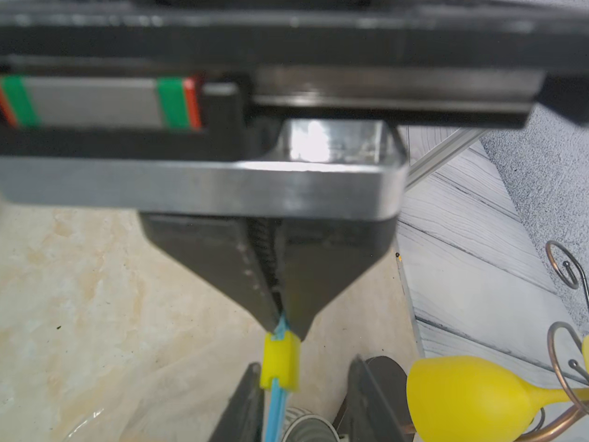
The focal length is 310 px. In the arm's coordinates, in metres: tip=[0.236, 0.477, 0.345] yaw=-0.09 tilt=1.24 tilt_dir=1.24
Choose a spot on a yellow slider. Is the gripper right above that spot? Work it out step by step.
Yellow slider: at (279, 360)
Going straight down, the gripper lands at: (116, 437)
Offset right in the image: about -0.011 m (as if seen from straight overhead; perspective puts the point's pixel right of the landing spot)
Offset up in the image: about 0.001 m
Image right, in the arm's axes = (cos(yaw), sin(yaw)) = (cos(-0.09), sin(-0.09)) = (0.996, -0.090)
Image up, in the arm's axes = (-sin(yaw), cos(yaw)) = (0.090, 0.996)
Move = offset right * image right + offset up * image up = -0.011 * (0.996, -0.090) + 0.001 * (0.090, 0.996) = (-0.011, 0.002) m
New position = tip + move = (0.236, 0.477) + (-0.011, 0.002) = (0.225, 0.479) m
Length of the move = sqrt((-0.011)^2 + 0.002^2) = 0.011 m
Lined up (within 0.02 m)? 0.011 < 0.02, so yes
